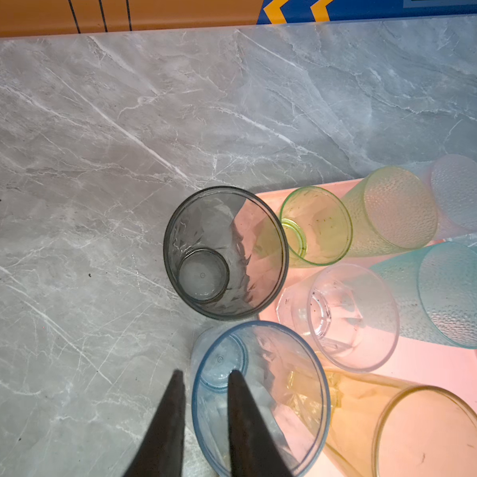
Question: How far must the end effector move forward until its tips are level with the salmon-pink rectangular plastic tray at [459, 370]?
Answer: 15.5 cm

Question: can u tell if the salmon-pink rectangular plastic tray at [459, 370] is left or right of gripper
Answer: right

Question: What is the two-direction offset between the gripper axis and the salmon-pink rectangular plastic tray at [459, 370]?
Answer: right: 30.2 cm / down: 19.4 cm

